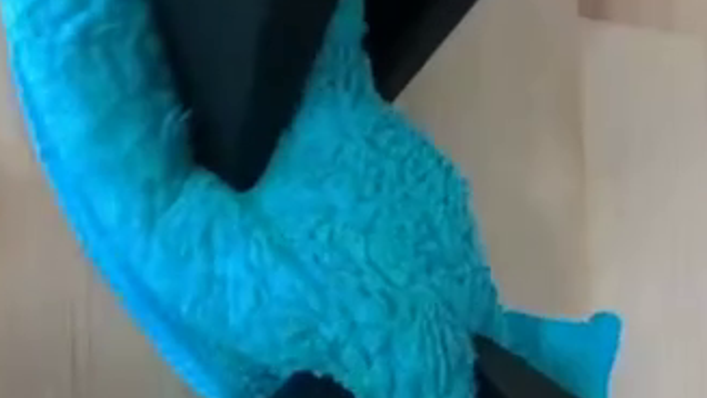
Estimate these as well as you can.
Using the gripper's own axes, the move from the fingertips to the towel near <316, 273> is 2 centimeters left, 2 centimeters up and 1 centimeter back.
